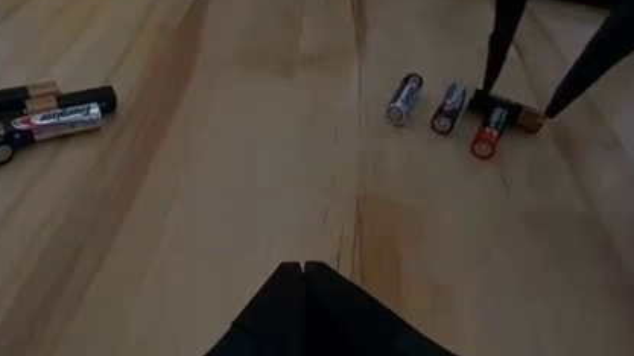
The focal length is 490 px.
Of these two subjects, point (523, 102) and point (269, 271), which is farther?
point (523, 102)

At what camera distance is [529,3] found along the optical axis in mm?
543

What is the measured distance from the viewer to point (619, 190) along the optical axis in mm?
319

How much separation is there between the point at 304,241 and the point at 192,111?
0.115 meters

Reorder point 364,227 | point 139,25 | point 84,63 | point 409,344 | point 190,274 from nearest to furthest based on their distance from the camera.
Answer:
point 409,344
point 190,274
point 364,227
point 84,63
point 139,25

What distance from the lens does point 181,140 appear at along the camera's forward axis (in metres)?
0.272

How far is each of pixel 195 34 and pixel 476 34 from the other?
9.84 inches

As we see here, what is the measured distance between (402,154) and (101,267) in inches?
7.22

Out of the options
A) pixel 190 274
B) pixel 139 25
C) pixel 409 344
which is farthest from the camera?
pixel 139 25

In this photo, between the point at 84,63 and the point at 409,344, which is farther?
the point at 84,63

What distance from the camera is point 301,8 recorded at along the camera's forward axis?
0.434 m

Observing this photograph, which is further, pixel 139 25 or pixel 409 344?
pixel 139 25

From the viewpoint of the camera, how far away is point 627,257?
0.900 ft

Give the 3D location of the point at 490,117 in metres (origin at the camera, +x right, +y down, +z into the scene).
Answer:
(0.112, -0.039, 0.337)

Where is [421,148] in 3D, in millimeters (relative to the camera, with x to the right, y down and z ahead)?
(63, -18, 311)

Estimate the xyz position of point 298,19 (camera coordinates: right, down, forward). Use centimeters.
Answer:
(-1.6, -13.2, 41.7)

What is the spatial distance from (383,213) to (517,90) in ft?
0.637

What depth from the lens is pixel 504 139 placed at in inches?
13.32

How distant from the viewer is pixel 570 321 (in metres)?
0.233

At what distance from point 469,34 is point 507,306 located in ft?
0.962

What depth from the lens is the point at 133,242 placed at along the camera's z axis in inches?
8.39

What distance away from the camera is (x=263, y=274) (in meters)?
0.216

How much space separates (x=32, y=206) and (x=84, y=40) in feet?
0.531
